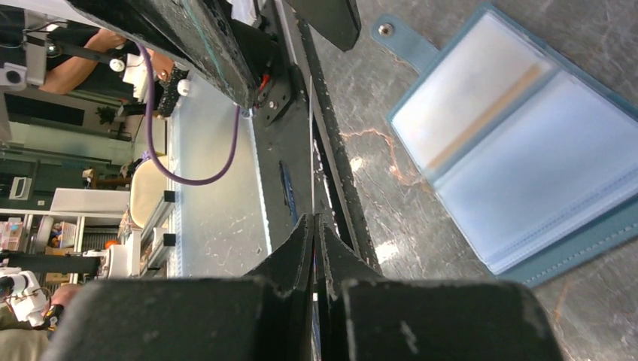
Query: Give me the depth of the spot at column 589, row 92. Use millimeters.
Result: In camera coordinates, the spot at column 589, row 92 has a depth of 155 millimeters.
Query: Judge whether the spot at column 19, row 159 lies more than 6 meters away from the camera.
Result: No.
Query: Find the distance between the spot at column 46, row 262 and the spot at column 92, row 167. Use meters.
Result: From the spot at column 46, row 262 to the spot at column 92, row 167 it is 4.952 meters.
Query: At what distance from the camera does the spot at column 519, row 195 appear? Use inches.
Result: The spot at column 519, row 195 is at a depth of 6.8 inches.
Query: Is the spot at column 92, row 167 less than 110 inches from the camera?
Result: No.
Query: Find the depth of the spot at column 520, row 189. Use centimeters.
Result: The distance from the camera to the spot at column 520, row 189 is 17.3 centimeters.
